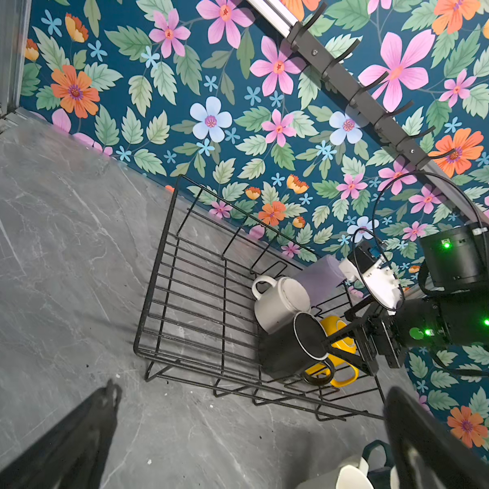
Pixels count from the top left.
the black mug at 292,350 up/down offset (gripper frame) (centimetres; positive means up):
-24.3
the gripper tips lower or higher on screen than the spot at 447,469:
higher
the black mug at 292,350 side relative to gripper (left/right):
right
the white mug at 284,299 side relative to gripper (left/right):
right
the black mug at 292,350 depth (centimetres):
43.4
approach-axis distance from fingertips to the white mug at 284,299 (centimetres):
34.0
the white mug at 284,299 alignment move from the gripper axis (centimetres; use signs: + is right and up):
6.5, -21.2
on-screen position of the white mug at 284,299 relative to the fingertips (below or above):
above
